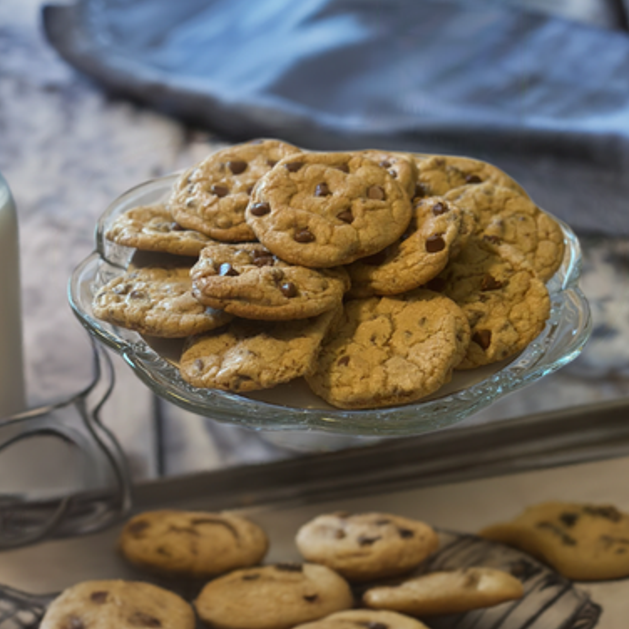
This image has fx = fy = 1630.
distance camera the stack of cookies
It's 0.668 metres away.
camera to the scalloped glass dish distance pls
The scalloped glass dish sits about 0.659 metres away.
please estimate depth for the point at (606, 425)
Roughly 0.848 metres from the viewpoint.
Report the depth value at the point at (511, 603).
I'd estimate 0.721 metres.
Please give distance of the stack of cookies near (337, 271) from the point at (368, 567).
Estimated: 0.141 metres.
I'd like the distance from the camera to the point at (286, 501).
That's 0.794 metres.
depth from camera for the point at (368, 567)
0.724 metres or so.
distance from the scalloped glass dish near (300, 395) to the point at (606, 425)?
Around 0.245 metres.
